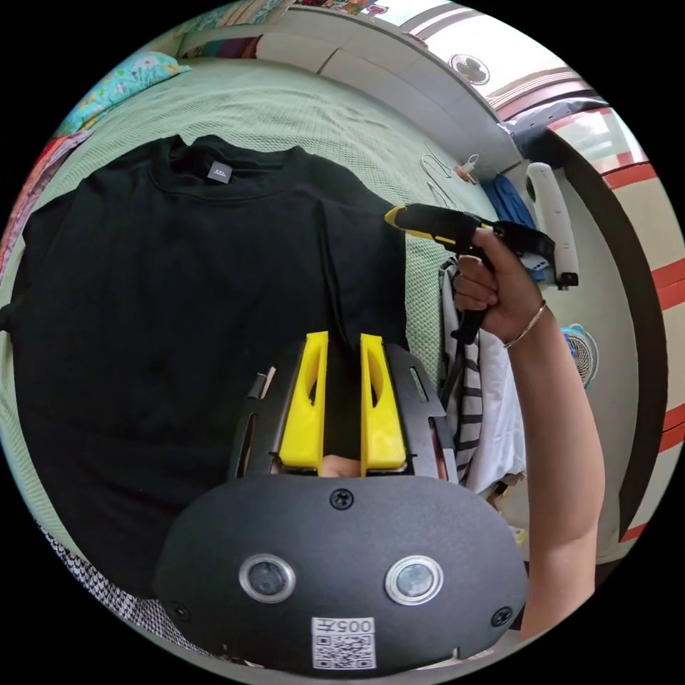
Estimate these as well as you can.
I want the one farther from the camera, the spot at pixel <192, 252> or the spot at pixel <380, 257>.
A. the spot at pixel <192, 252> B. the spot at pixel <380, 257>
B
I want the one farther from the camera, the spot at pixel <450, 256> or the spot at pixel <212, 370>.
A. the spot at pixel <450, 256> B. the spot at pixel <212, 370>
A
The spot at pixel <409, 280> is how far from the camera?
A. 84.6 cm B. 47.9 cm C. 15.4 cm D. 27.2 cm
D
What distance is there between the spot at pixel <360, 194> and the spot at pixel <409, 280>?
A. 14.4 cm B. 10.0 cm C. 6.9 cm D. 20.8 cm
A
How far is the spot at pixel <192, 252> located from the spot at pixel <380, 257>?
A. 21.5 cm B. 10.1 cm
A
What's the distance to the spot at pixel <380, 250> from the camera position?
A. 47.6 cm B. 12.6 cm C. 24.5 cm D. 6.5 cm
C
